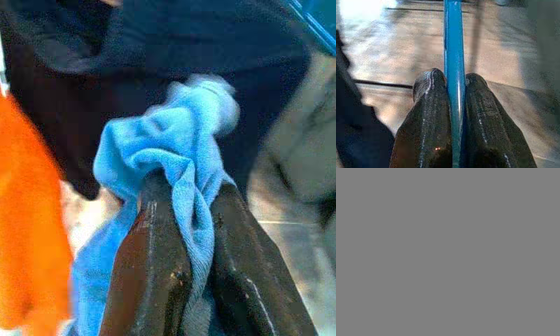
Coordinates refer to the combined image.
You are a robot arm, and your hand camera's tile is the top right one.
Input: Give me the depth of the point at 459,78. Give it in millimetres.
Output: ~86mm
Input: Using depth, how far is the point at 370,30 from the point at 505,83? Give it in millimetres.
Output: ~747mm
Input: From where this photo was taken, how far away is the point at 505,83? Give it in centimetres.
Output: ~92.2cm
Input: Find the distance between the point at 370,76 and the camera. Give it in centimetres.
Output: ~93.8cm
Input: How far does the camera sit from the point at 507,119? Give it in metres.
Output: ~0.072m
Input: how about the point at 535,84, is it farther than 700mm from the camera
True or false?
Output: True
